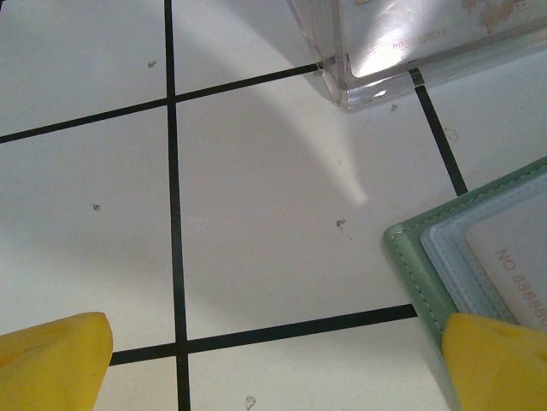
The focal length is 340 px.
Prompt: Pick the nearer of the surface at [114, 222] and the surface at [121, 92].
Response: surface at [114, 222]

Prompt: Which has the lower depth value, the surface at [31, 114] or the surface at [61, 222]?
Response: surface at [61, 222]

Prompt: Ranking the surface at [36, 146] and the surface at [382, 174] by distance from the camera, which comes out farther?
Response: surface at [36, 146]

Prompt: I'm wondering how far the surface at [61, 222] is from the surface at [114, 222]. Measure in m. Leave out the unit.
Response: 0.023

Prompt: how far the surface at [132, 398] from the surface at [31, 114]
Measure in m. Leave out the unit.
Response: 0.134

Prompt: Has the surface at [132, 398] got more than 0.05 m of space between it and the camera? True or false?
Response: true

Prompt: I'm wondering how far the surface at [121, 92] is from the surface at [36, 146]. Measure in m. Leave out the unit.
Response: 0.045

